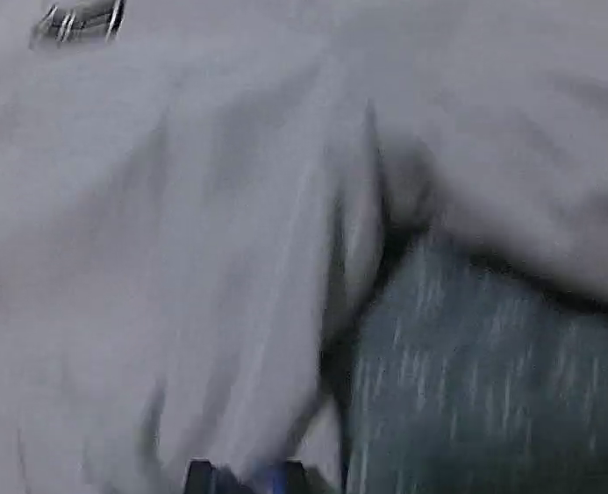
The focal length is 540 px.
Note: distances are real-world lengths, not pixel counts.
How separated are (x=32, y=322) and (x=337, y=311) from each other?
0.284 ft

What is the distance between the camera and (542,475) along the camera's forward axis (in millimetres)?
111

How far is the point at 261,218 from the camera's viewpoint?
5.47 inches

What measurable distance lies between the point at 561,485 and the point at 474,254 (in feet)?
0.218

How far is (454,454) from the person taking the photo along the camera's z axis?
4.60 inches

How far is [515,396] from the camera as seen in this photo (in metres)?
0.123

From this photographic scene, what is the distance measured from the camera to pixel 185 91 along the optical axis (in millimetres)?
169

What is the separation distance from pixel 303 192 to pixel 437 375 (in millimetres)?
57

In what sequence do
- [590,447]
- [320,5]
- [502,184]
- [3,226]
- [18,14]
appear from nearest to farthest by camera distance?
[590,447], [502,184], [3,226], [320,5], [18,14]

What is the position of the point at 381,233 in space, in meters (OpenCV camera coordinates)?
(0.021, -0.004, 0.145)

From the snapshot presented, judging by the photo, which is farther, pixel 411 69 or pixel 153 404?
pixel 411 69

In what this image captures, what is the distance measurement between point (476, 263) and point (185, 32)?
0.442 ft

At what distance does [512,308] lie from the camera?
0.137 m

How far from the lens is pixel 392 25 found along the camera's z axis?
17.2 cm

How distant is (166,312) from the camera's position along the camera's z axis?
13.2 centimetres

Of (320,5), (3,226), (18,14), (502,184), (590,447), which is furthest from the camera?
(18,14)

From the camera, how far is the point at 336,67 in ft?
0.533

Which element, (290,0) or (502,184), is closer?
(502,184)

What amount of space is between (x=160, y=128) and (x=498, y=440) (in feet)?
0.425

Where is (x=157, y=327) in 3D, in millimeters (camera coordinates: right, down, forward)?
(-37, 20, 131)

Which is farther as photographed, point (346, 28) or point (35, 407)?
point (346, 28)

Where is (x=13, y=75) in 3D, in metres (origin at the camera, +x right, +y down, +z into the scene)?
(-0.120, -0.079, 0.200)

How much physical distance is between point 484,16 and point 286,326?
129mm
